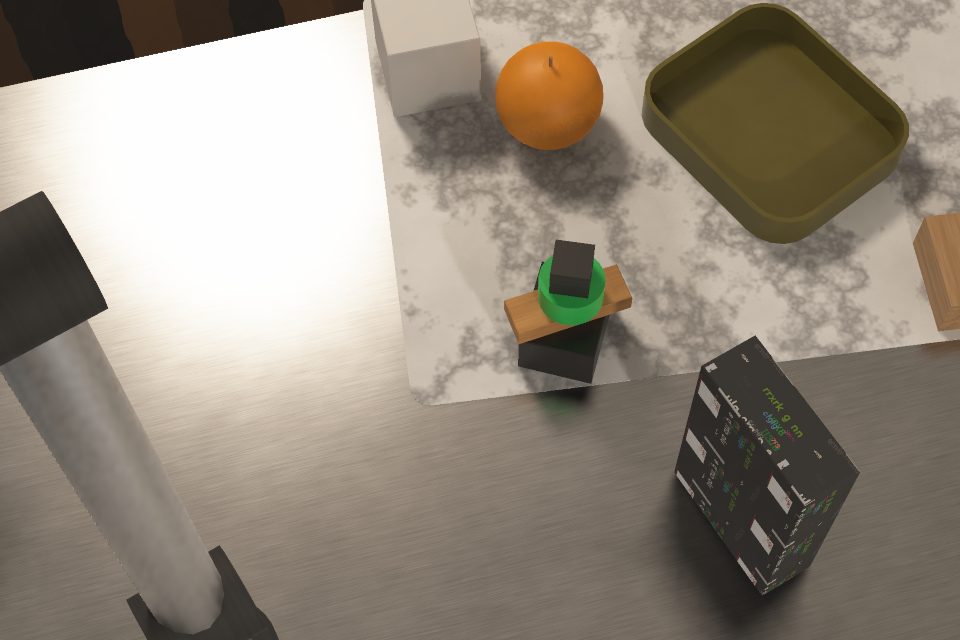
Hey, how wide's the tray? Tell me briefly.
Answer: Probably around 17.4cm.
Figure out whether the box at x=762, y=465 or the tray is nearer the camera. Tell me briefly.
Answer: That's the box.
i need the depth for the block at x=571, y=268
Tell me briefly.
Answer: 102.6cm from the camera.
